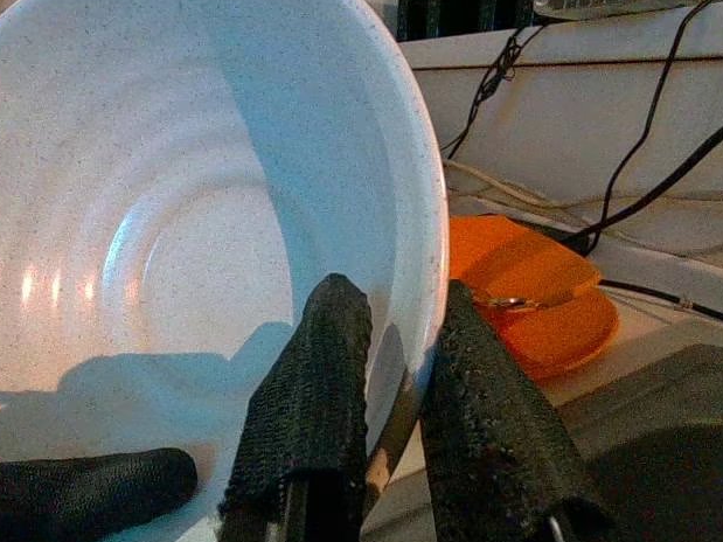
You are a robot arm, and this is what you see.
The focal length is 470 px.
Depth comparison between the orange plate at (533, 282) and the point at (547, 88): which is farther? the point at (547, 88)
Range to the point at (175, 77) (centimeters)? 14.3 cm
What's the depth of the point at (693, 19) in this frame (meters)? 0.358 m
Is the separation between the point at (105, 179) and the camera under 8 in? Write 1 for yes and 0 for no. 1
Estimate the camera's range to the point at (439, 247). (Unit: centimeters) 7.8 cm
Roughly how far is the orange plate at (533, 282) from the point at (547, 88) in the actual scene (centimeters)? 24.1 cm
